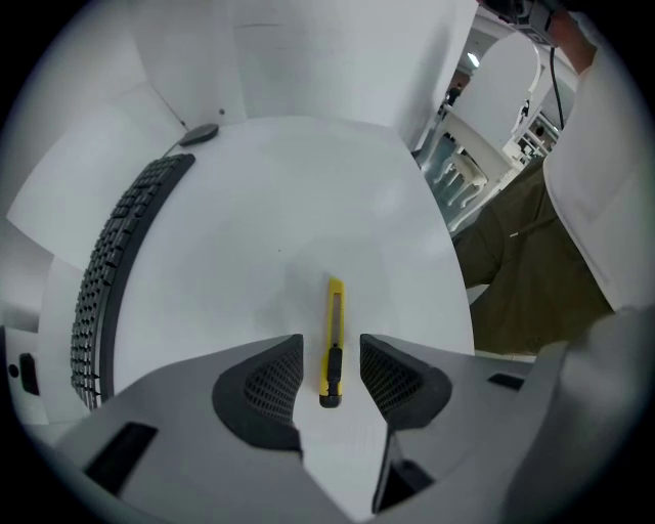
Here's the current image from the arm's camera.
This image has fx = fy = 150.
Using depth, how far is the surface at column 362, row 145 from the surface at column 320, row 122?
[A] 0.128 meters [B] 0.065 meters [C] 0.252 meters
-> A
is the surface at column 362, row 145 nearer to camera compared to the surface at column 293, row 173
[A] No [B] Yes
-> A
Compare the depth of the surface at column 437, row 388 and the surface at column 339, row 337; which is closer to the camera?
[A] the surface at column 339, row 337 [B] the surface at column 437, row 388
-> B
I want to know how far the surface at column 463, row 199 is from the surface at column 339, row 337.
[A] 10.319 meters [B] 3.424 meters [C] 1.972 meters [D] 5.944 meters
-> C
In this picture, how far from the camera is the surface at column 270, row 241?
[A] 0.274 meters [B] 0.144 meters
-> B
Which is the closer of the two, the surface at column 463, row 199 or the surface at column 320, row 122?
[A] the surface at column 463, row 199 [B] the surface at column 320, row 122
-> B
